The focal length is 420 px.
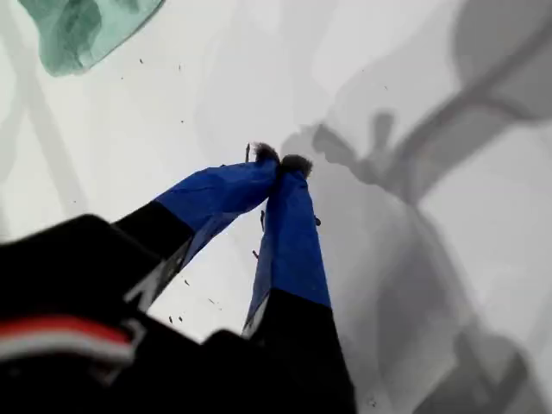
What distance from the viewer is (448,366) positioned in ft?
0.598

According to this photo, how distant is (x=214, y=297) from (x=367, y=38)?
6.73 inches

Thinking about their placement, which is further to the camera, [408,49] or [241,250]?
[241,250]

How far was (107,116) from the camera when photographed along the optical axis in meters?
0.341

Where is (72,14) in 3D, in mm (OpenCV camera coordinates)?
(-169, -163, 359)

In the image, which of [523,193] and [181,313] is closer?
[523,193]

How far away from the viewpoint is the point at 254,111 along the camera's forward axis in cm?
24.3

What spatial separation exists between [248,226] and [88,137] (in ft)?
0.641

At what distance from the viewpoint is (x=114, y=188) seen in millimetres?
337

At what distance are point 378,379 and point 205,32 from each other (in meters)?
0.224

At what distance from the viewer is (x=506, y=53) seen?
0.538ft

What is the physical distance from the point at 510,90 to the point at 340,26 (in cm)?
8.5

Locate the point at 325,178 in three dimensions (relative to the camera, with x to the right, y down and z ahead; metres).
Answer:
(0.026, -0.014, 0.214)

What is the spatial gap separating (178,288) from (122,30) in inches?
8.30

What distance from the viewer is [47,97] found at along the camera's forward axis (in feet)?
1.325

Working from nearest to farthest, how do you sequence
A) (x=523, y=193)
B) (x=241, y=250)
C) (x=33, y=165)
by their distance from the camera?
1. (x=523, y=193)
2. (x=241, y=250)
3. (x=33, y=165)

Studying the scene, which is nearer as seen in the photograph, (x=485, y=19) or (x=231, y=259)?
(x=485, y=19)

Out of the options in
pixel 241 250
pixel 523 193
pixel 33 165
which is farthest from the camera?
pixel 33 165

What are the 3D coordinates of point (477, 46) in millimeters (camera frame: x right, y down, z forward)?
(81, -64, 170)

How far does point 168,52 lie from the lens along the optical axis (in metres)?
0.293

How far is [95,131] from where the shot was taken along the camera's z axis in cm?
35.2

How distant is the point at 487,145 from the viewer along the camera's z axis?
0.556 feet

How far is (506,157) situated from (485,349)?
0.078 meters
